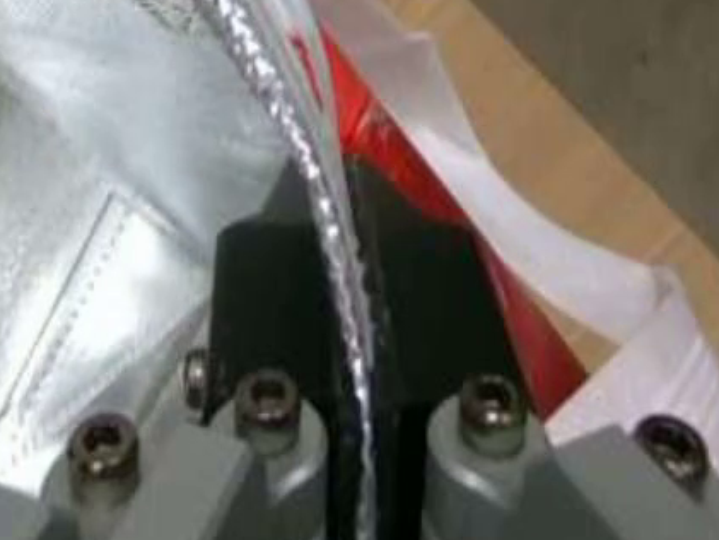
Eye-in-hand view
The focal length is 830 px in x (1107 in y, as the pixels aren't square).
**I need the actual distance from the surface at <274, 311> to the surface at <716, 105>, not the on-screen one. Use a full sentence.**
The Euclidean distance from the surface at <274, 311> to the surface at <716, 105> measures 1.25m.

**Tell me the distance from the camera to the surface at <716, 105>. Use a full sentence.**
The distance between the lens and the surface at <716, 105> is 1.23m.

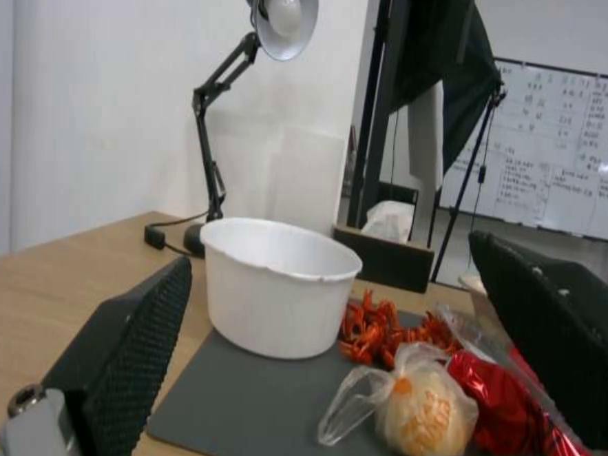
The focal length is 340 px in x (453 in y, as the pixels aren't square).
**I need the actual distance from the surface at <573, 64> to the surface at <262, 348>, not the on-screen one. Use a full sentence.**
The Euclidean distance from the surface at <573, 64> to the surface at <262, 348> measures 3.03m.

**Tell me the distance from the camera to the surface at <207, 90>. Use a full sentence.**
The distance between the lens and the surface at <207, 90> is 0.74m.

